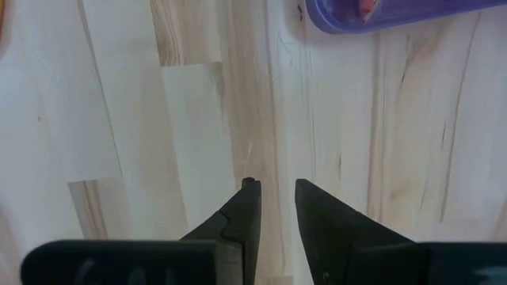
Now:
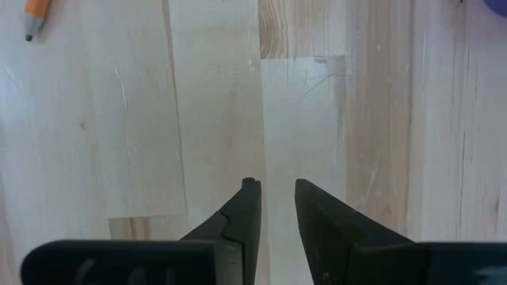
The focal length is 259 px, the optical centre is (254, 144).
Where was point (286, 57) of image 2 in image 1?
[179, 64]
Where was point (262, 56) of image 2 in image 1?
[162, 65]
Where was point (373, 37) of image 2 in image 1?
[240, 47]
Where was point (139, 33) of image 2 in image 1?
[70, 51]
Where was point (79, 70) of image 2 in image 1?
[30, 79]
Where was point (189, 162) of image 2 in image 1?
[119, 141]
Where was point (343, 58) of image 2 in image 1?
[220, 63]
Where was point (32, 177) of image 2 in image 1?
[7, 156]
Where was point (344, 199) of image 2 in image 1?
[232, 162]
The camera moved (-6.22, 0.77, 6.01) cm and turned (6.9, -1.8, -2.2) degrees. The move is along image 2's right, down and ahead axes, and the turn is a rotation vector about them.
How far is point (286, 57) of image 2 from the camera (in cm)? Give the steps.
Match in image 1: (179, 64)
Lens distortion: small
With the camera's turn undone = (179, 64) rotated by (-6.9, 1.8, 2.2) degrees = (192, 95)
Parallax in x = 192 - 286 = -94 px
Pixels from centre = 192 - 254 = -62 px
Depth = (focal length * move right - pixels from centre * move ahead) / parallax = (259 * (-6.22) - (-62) * 6.01) / (-94) = (-1610.98 - (-372.62)) / (-94) = -1238.36 / (-94) = 13.2 cm
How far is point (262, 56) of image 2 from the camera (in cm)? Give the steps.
Match in image 1: (162, 65)
Lens distortion: small
With the camera's turn undone = (162, 65) rotated by (-6.9, 1.8, 2.2) degrees = (176, 96)
Parallax in x = 176 - 262 = -86 px
Pixels from centre = 176 - 254 = -78 px
Depth = (focal length * move right - pixels from centre * move ahead) / parallax = (259 * (-6.22) - (-78) * 6.01) / (-86) = (-1610.98 - (-468.78)) / (-86) = -1142.2 / (-86) = 13.3 cm
